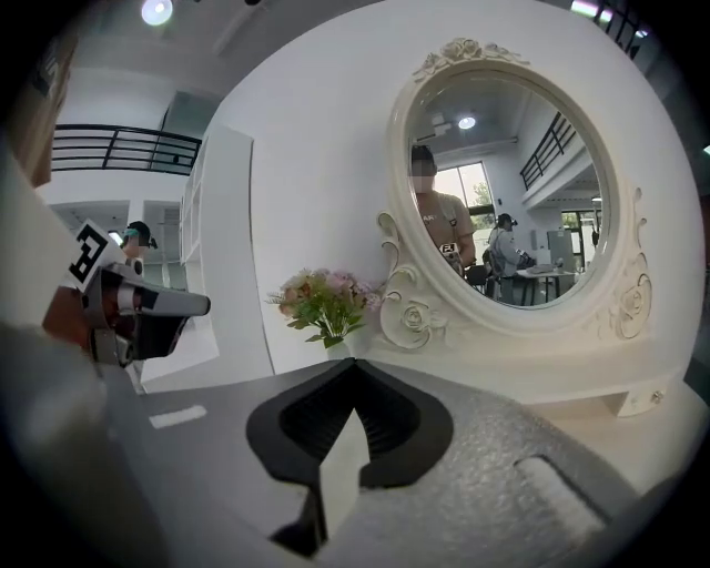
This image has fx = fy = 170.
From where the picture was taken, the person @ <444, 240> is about 11.9 in away.
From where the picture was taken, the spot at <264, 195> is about 25.4 in away.
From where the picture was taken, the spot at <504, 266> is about 10.1 in away.
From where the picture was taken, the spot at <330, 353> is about 15.8 in away.
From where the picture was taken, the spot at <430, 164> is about 11.8 in away.
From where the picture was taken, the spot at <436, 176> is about 11.9 in away.
